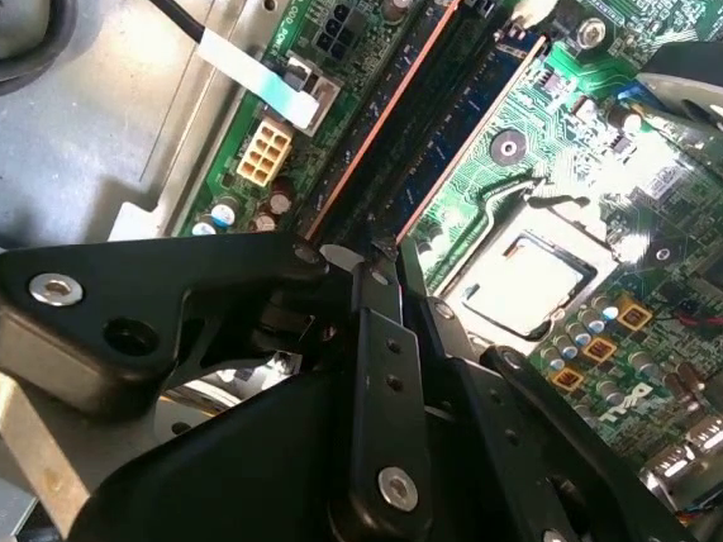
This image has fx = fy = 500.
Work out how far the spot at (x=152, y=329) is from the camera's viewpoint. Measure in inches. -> The depth is 2.8 inches.
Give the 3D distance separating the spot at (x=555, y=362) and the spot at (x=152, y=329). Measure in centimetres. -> Approximately 17.4 centimetres.
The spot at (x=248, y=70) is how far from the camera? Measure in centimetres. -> About 13.5 centimetres.
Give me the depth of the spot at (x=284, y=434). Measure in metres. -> The spot at (x=284, y=434) sits about 0.072 metres away.
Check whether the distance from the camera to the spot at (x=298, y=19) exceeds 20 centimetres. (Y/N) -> N.
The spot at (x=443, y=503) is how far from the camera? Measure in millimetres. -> 72 millimetres from the camera.
